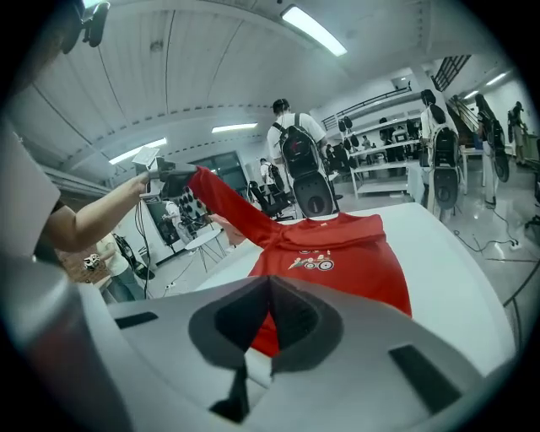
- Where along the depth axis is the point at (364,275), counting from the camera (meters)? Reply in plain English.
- It's roughly 0.22 m from the lens.
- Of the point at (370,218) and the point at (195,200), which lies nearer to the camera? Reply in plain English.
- Going with the point at (370,218).
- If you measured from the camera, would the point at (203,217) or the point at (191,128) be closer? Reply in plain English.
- The point at (191,128) is nearer the lens.
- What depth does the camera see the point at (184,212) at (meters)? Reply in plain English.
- Depth: 3.77 m.
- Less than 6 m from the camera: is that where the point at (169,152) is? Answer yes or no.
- yes
